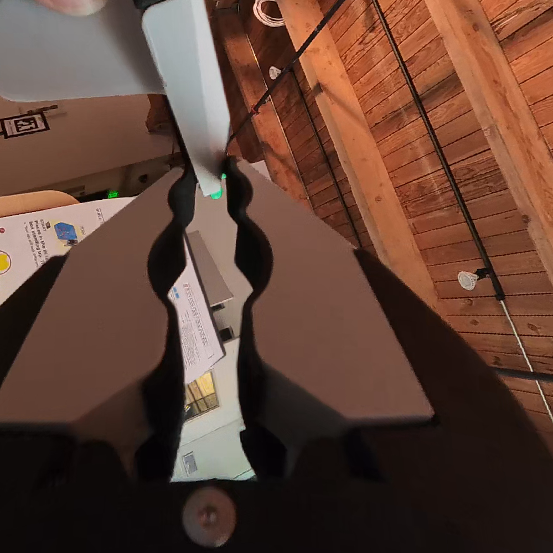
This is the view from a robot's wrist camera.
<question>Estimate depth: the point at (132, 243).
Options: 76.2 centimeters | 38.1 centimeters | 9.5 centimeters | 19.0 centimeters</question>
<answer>9.5 centimeters</answer>
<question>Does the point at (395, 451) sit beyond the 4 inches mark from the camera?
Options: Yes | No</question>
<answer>No</answer>
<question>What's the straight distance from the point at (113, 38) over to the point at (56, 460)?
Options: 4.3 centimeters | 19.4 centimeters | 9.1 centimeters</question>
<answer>9.1 centimeters</answer>
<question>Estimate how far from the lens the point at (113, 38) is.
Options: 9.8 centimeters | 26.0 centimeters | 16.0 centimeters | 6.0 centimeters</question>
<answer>9.8 centimeters</answer>
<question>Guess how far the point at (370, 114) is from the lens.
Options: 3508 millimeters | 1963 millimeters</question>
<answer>3508 millimeters</answer>
